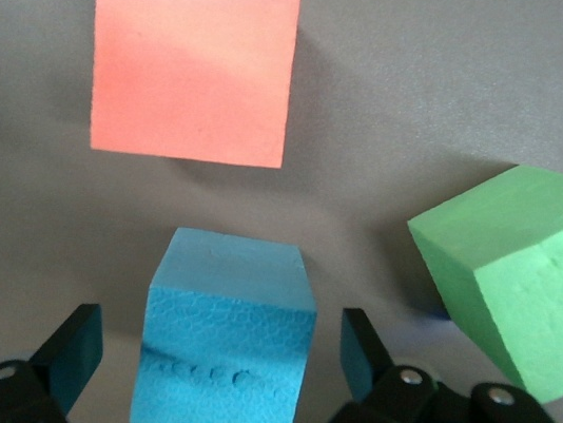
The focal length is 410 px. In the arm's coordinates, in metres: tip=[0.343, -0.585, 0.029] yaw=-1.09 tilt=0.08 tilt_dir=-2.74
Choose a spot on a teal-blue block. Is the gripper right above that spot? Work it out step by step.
Teal-blue block: at (224, 328)
Spot straight below the gripper: (222, 328)
Offset right in the picture ≈ 0.003 m
Offset up in the picture ≈ 0.016 m
Picture right, in the arm's axes = (cos(yaw), sin(yaw)) = (cos(-1.09), sin(-1.09)) = (0.462, -0.887)
Picture up, in the arm's axes = (-sin(yaw), cos(yaw)) = (0.887, 0.462)
Move = offset right × picture right + offset up × picture up = 0.003 × (0.462, -0.887) + 0.016 × (0.887, 0.462) = (0.016, 0.005) m
Target = tip + move = (0.343, -0.585) + (0.016, 0.005) = (0.359, -0.580) m
Distance to move = √(0.016² + 0.005²) = 0.017 m
Lined up (within 0.02 m)? 0.017 < 0.02, so yes
